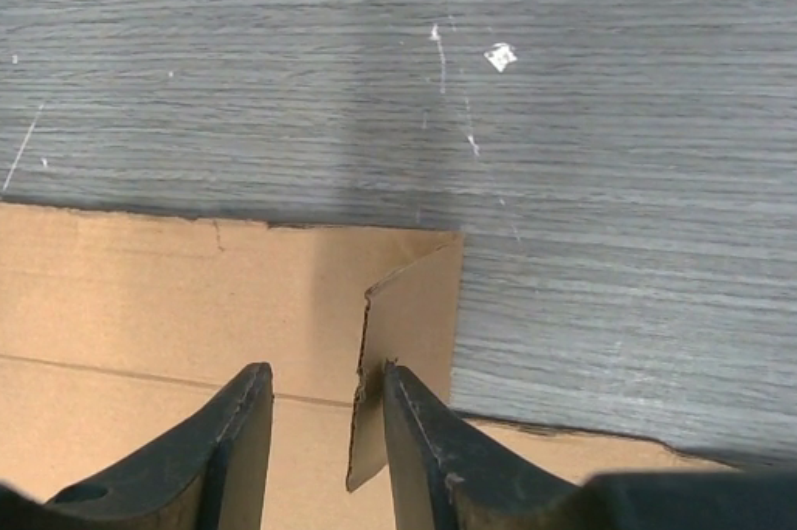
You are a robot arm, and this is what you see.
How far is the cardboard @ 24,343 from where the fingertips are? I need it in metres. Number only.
0.138
